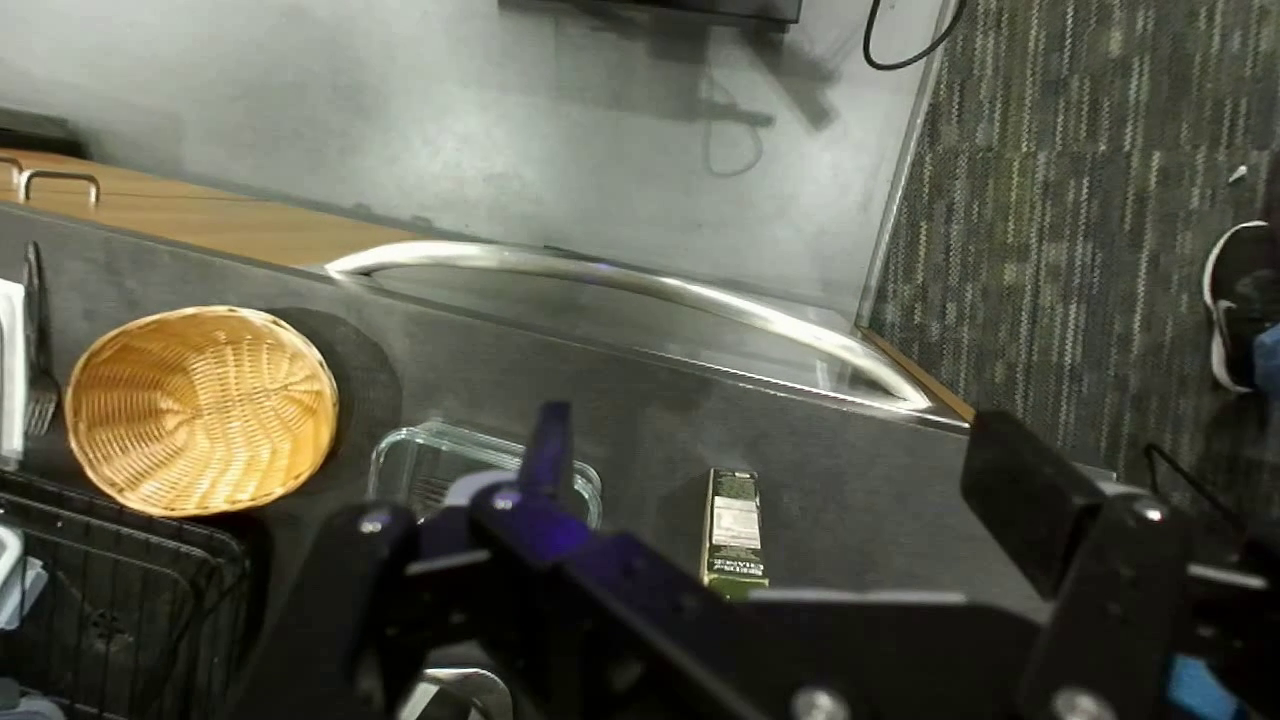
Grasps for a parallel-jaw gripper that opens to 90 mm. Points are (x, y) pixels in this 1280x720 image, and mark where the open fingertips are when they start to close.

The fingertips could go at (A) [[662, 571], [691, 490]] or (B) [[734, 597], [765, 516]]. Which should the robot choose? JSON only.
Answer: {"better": "B", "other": "misses"}

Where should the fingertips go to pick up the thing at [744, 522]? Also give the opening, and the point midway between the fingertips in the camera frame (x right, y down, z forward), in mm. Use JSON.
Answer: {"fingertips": [[687, 585], [790, 528]], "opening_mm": 70, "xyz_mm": [56, 115, 430]}

